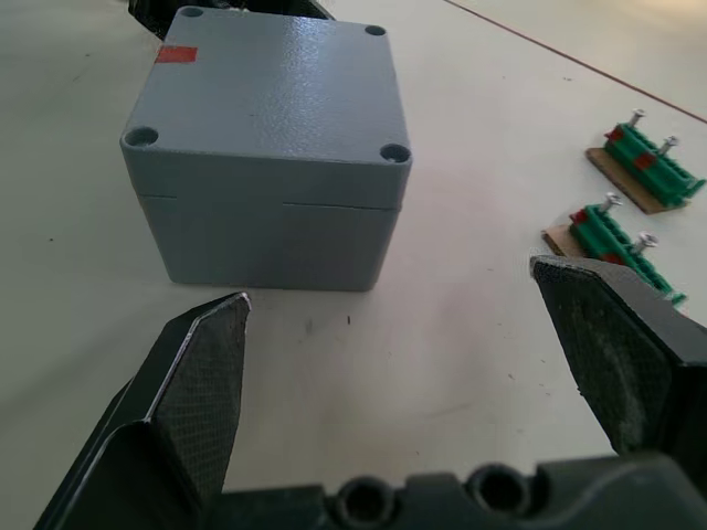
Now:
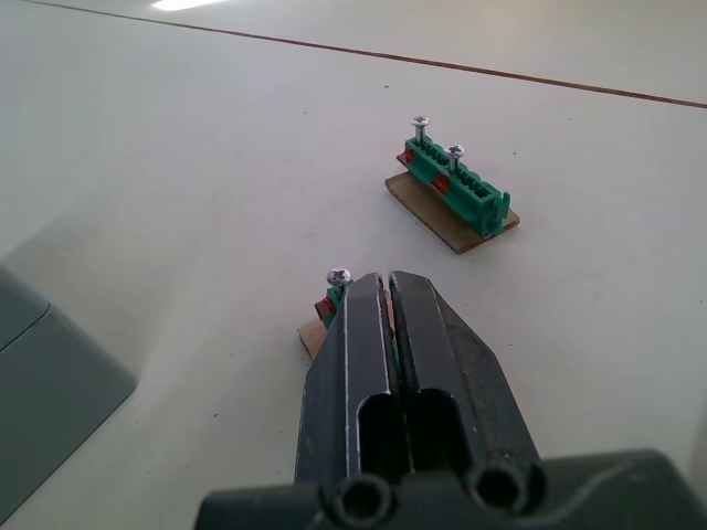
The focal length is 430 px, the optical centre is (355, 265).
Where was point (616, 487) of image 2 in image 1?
on the gripper
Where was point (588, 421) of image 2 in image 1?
out of view
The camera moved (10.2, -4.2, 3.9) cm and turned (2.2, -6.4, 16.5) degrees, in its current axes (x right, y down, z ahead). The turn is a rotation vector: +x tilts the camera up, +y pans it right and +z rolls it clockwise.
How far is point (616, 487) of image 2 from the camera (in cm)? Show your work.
Match in image 1: it moves with the camera, so can't triangulate
Depth by eye: about 4.8 cm
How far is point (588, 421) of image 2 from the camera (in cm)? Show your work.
Match in image 1: out of view, so can't triangulate
Depth by eye: about 10.7 cm
